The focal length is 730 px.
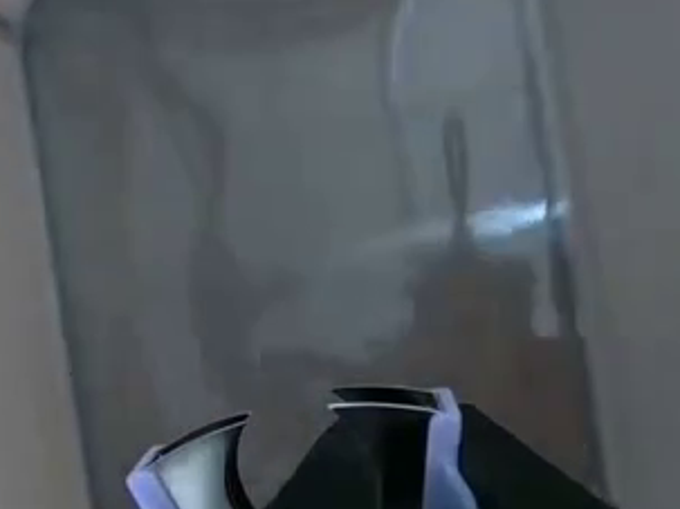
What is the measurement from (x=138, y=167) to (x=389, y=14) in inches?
2.73

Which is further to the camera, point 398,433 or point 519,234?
point 519,234

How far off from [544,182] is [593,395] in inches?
1.90

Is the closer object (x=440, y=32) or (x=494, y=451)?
(x=494, y=451)

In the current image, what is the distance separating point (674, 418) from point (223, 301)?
10.5 centimetres

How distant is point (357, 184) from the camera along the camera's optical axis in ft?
0.554

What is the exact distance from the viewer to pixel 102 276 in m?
0.178

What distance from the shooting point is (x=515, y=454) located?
0.280ft

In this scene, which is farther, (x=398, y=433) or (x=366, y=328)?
(x=366, y=328)

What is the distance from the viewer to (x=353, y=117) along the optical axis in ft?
0.557

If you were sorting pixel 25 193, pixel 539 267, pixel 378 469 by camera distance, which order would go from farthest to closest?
1. pixel 25 193
2. pixel 539 267
3. pixel 378 469

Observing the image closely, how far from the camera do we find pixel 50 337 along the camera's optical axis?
179 mm

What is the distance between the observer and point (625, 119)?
16.0cm

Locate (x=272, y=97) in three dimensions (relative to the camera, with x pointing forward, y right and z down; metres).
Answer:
(0.173, -0.016, -0.036)

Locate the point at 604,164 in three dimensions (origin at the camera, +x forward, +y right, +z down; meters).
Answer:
(0.160, 0.058, -0.019)

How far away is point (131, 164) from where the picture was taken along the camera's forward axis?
0.178m

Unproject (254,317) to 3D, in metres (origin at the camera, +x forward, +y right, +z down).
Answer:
(0.171, -0.020, 0.015)

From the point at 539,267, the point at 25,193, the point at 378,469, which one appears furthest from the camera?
the point at 25,193

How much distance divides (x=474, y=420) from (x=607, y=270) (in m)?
0.074

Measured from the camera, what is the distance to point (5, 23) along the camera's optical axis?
0.605 ft

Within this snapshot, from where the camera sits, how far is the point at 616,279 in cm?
15.8

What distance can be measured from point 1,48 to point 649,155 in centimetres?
15.7

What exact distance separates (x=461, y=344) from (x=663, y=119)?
65 millimetres
